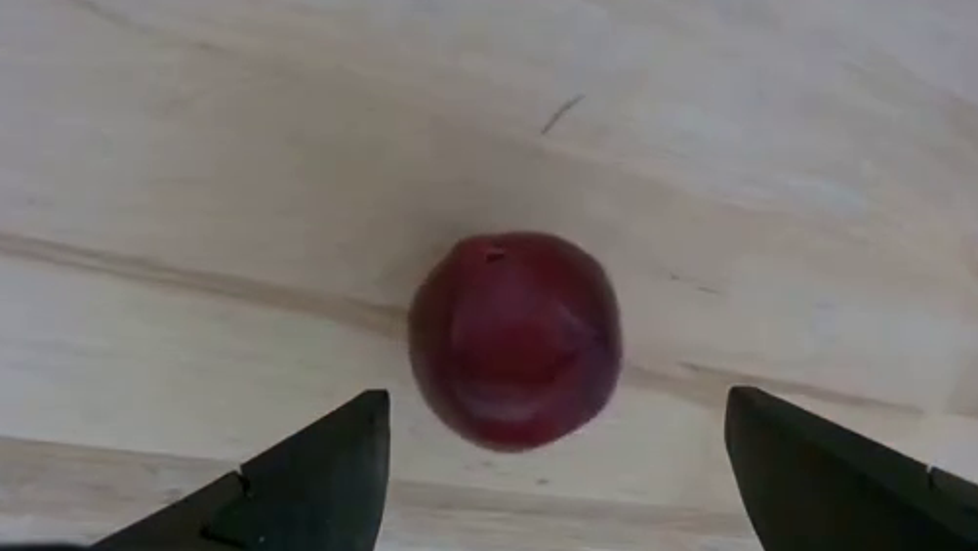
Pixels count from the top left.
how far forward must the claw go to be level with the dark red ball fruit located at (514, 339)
17mm
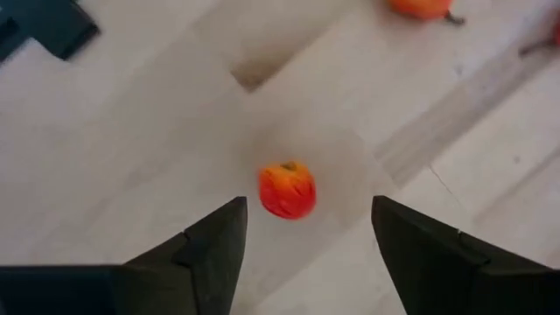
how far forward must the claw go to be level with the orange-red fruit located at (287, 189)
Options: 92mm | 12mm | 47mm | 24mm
24mm
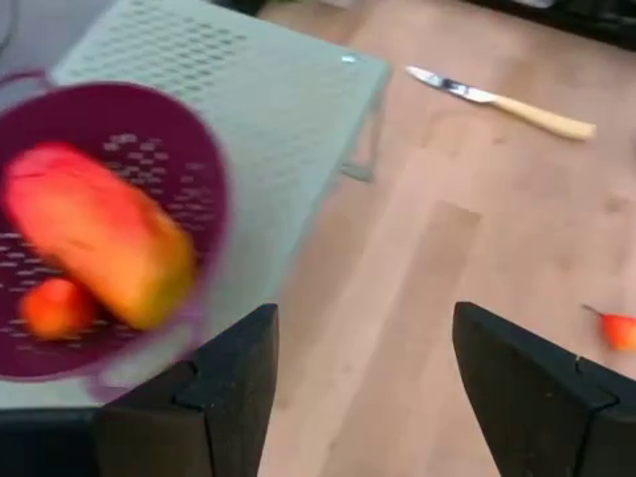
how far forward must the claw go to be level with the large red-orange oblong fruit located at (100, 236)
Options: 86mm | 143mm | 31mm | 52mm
86mm
